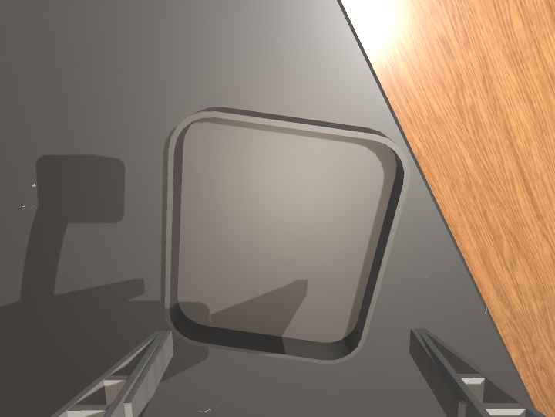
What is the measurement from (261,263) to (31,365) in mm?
202

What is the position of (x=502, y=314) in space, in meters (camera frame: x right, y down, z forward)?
(0.696, 0.328, 1.145)

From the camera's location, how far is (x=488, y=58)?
88.4cm

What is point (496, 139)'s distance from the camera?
0.95 m

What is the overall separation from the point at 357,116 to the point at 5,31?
0.630 ft

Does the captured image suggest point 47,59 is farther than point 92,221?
No

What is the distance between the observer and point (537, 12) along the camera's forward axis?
2.769 feet

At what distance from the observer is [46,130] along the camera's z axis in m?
0.21

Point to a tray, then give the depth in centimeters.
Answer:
(278, 232), 22.7 centimeters

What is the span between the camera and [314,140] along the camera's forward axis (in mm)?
205

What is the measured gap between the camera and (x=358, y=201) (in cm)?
21.6

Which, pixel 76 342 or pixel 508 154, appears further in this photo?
pixel 508 154

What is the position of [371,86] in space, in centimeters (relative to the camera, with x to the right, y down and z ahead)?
(5.0, -6.4, 19.6)

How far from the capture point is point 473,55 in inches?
34.79

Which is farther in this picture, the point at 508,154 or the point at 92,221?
the point at 508,154

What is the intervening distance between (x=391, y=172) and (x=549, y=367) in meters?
1.41

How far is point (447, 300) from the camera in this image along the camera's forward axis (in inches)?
9.51

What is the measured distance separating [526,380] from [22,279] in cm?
149.9
